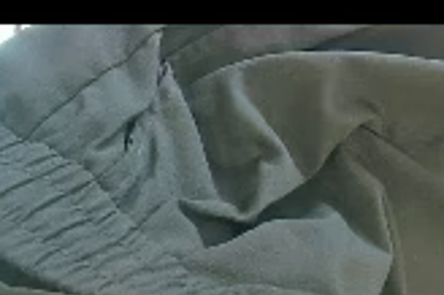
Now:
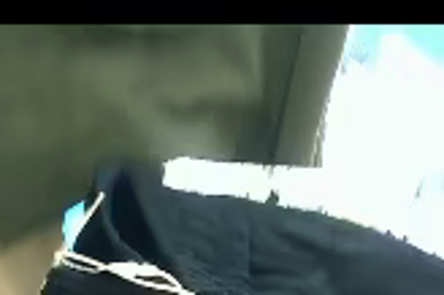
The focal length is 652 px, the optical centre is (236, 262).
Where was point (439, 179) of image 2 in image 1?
out of view
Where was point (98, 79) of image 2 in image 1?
out of view
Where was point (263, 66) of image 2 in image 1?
out of view
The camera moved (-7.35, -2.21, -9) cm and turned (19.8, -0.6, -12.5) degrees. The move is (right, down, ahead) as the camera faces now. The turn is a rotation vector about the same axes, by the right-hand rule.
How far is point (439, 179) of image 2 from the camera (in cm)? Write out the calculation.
In image 1: out of view, so can't triangulate
Depth by eye ~ 44.7 cm
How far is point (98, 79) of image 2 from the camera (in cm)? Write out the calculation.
In image 1: out of view, so can't triangulate
Depth by eye ~ 30.3 cm
